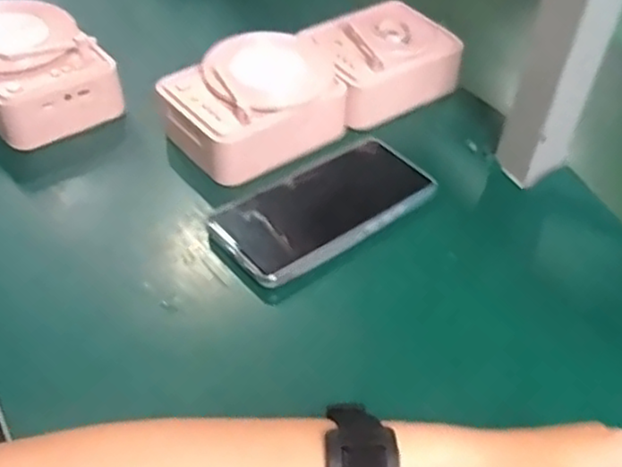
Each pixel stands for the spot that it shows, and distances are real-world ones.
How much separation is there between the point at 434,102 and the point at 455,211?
140mm

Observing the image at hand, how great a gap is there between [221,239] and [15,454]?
210 mm

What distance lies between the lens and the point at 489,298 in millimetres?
503

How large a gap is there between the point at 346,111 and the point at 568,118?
0.575ft

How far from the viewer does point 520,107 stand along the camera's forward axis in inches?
20.55

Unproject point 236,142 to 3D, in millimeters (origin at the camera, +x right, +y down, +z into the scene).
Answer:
(-52, -63, 522)

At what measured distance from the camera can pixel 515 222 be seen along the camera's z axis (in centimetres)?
52.3

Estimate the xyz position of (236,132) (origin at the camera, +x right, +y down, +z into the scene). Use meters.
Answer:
(-0.052, -0.071, 0.519)

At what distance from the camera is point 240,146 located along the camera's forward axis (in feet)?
1.727

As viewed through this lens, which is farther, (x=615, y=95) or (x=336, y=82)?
(x=615, y=95)

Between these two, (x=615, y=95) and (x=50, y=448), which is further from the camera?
(x=615, y=95)

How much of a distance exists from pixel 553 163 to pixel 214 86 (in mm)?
270

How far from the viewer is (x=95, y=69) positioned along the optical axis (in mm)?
567

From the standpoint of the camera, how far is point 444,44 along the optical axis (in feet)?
2.008

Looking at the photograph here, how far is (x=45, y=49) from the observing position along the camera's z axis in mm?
572

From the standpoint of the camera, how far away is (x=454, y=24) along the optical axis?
1.561 metres

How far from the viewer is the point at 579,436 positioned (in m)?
0.328

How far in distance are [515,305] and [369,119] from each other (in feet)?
0.665

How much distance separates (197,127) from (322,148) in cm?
9.9

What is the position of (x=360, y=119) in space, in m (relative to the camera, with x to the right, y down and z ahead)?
(0.043, -0.092, 0.592)

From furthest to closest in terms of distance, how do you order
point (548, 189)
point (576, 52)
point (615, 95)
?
1. point (615, 95)
2. point (548, 189)
3. point (576, 52)

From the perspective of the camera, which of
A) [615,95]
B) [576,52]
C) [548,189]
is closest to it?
[576,52]
